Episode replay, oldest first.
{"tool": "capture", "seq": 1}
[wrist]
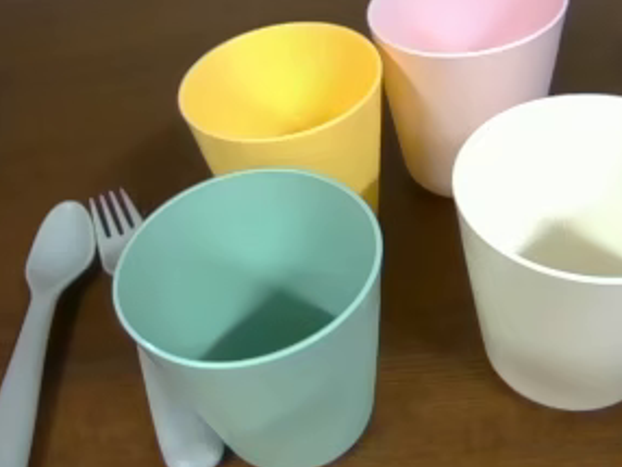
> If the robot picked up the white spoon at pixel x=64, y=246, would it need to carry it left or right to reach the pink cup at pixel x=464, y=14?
right
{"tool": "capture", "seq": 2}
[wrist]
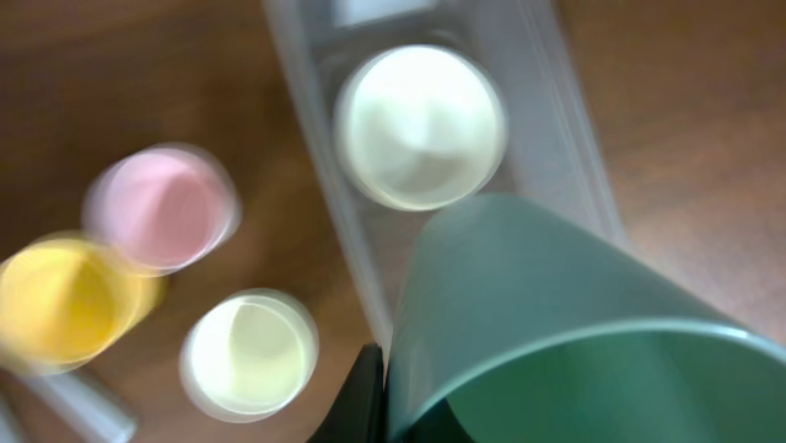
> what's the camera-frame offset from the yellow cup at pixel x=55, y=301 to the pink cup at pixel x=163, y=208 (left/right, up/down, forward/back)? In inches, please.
2.6in right / 2.4in up / 0.3in forward
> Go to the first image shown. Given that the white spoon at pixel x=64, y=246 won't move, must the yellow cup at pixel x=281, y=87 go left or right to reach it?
left
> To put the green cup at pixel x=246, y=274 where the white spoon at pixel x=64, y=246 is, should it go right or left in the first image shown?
left
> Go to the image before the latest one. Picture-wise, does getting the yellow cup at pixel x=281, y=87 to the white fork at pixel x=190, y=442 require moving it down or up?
down
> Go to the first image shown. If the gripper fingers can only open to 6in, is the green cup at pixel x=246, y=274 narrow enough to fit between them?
yes
